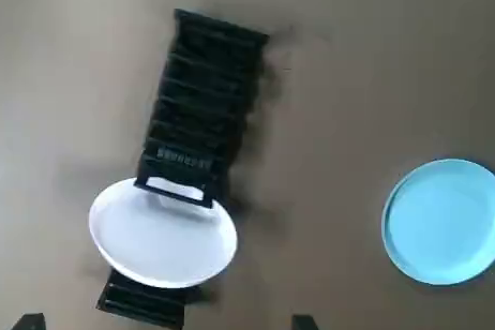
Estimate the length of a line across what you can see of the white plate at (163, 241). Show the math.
Real span: about 17.7 cm
Opposite edges: (89, 218), (232, 257)
Apparent span = sqrt((232 - 89)^2 + (257 - 218)^2) = 148 px
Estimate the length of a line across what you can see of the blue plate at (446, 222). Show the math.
Real span: about 18.3 cm
Opposite edges: (446, 160), (446, 284)
Apparent span = 284 - 160 = 124 px
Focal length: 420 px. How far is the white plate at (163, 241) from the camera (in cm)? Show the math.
Distance = focal length * real span / apparent span = 420 * 17.7 / 148 = 50.2 cm
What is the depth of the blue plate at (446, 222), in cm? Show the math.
Distance = focal length * real span / apparent span = 420 * 18.3 / 124 = 62.0 cm
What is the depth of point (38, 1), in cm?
56.5
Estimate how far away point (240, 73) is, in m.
0.550
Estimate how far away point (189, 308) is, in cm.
63.0
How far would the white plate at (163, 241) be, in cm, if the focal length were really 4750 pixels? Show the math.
Distance = focal length * real span / apparent span = 4750 * 17.7 / 148 = 568.1 cm
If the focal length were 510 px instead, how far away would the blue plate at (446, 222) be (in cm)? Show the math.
Distance = focal length * real span / apparent span = 510 * 18.3 / 124 = 75.3 cm
